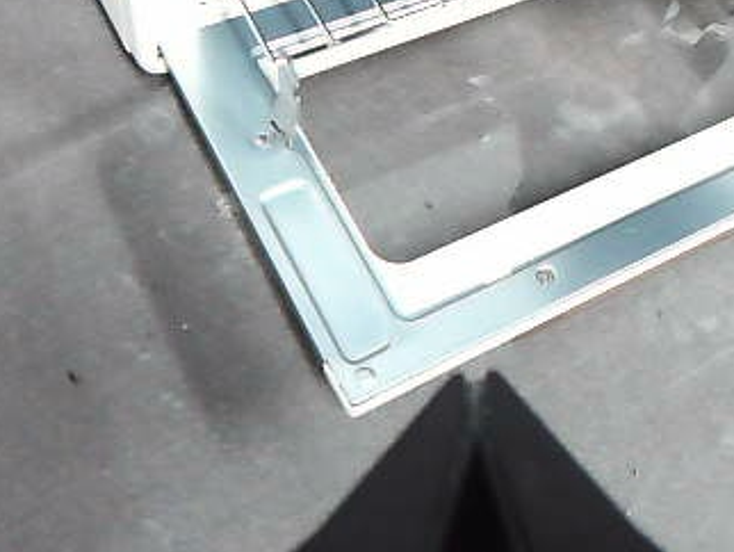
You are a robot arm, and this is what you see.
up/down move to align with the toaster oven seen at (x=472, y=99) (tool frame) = down 7 cm
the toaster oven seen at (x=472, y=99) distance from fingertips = 34 cm
